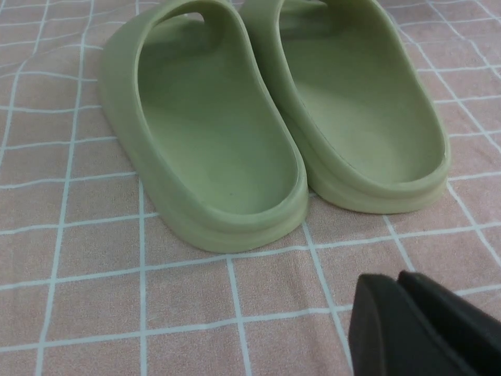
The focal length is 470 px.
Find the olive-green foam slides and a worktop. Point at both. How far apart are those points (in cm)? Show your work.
Olive-green foam slides: at (274, 114), depth ≈ 29.5 cm
Worktop: at (2, 261), depth ≈ 26.5 cm
Difference across the image ≈ 17.9 cm
Depth difference = 29.5 - 26.5 = 3.0 cm
Distance = sqrt(difference across the image^2 + depth difference^2) = sqrt(17.9^2 + 3.0^2) = 18.1 cm
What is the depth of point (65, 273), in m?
0.26
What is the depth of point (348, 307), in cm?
23.6
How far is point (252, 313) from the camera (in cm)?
23.6
